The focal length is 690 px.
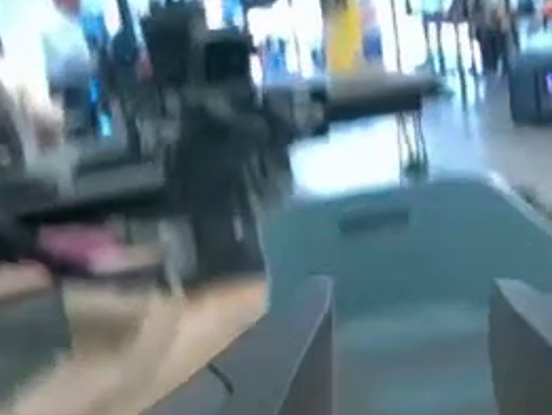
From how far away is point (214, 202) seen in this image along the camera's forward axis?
2.500 ft

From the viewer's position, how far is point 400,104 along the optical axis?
3.686 feet

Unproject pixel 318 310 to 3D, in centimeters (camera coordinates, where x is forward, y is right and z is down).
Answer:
(9.0, 0.6, 1.3)

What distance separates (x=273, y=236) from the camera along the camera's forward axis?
0.546 m

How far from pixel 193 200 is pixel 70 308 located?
168mm

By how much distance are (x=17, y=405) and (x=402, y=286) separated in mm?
322

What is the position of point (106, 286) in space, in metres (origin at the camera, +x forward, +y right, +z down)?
(0.766, -0.178, 0.085)

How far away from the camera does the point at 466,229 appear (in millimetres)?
554

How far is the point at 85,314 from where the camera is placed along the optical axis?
2.194 feet

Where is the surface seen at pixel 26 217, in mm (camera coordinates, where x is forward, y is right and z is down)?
(1086, -372, 13)

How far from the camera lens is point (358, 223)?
1.863ft

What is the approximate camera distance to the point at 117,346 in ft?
2.081

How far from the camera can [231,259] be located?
76.5cm

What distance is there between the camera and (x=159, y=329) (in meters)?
0.622
